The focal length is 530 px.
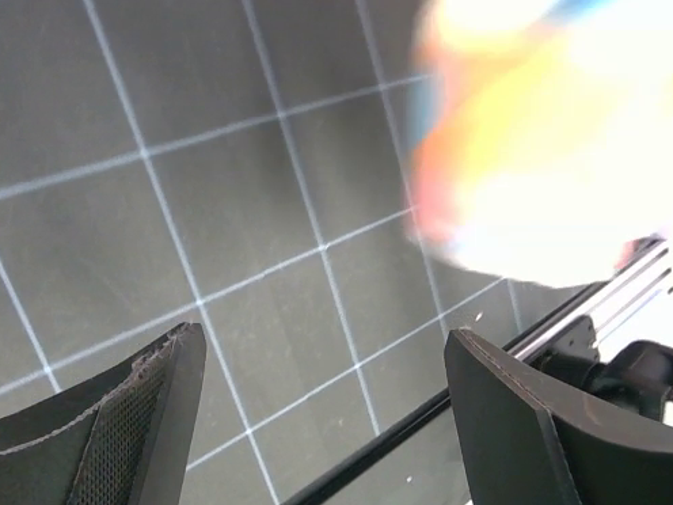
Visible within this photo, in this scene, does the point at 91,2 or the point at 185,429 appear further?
the point at 91,2

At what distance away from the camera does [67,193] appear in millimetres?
330

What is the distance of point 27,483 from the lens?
0.203 feet

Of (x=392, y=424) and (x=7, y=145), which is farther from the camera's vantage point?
(x=392, y=424)

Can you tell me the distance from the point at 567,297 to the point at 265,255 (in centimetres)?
39.7

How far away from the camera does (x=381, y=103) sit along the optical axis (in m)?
0.463

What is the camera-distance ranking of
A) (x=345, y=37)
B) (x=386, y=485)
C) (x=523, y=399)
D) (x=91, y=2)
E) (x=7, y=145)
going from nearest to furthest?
(x=523, y=399)
(x=7, y=145)
(x=91, y=2)
(x=345, y=37)
(x=386, y=485)

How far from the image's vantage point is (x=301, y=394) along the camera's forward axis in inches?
16.87

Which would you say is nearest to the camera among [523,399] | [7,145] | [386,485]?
[523,399]

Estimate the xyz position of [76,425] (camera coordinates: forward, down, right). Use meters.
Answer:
(0.079, 0.026, -0.039)

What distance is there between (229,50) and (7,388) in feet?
0.874

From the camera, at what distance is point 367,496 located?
0.466 meters

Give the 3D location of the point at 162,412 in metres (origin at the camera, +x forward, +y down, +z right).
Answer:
(0.111, 0.034, -0.037)

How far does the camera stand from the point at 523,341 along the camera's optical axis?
22.83 inches

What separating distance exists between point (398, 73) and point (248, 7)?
14.4 centimetres

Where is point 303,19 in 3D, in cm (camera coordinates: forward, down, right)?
(41.8, -18.0, -2.6)

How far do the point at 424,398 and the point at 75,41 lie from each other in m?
0.403

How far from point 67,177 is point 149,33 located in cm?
11.0

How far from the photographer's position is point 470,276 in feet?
1.747

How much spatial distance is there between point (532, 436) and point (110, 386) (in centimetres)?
7.5

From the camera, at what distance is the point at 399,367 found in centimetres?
48.5

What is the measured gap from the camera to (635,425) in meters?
0.075

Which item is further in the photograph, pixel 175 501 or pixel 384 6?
pixel 384 6
